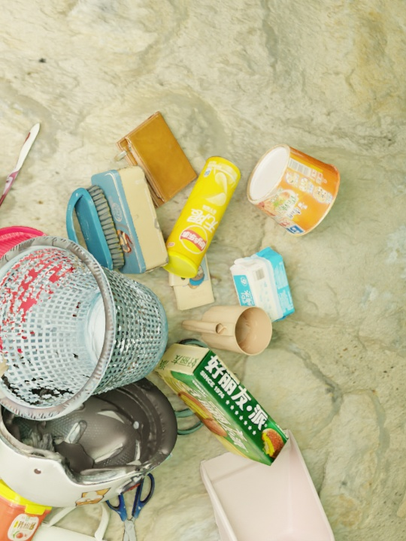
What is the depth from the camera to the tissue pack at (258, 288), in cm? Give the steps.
Edges: (255, 253), (273, 321)
Actual span across the view ≈ 12.9 cm
Apparent span = √((273 - 255)² + (321 - 253)²) = 70 px
Focal length ≈ 690 px
Depth = focal length × actual span / apparent span = 690 × 12.9 / 70 = 127.2 cm
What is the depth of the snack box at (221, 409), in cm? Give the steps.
Edges: (171, 345), (274, 459)
Actual span across the view ≈ 26.1 cm
Apparent span = √((274 - 171)² + (459 - 345)²) = 154 px
Depth = focal length × actual span / apparent span = 690 × 26.1 / 154 = 116.9 cm
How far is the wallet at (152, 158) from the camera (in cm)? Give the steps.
Edges: (136, 126), (178, 192)
Actual span across the view ≈ 13.1 cm
Apparent span = √((178 - 136)² + (192 - 126)²) = 78 px
Depth = focal length × actual span / apparent span = 690 × 13.1 / 78 = 115.9 cm
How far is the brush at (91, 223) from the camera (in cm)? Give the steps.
Edges: (91, 185), (118, 270)
Actual span across the view ≈ 13.9 cm
Apparent span = √((118 - 91)² + (270 - 185)²) = 89 px
Depth = focal length × actual span / apparent span = 690 × 13.9 / 89 = 107.8 cm
